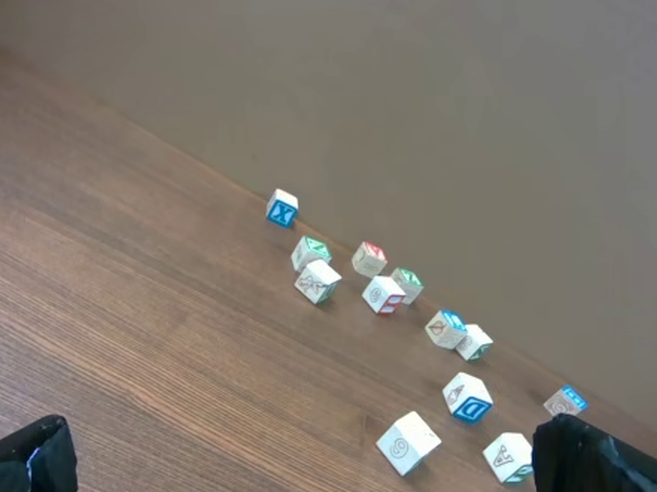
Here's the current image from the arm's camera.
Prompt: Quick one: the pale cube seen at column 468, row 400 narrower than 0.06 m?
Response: yes

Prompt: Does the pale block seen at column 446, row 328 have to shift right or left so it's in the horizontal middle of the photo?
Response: left

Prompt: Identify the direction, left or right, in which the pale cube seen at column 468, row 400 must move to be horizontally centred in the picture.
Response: left

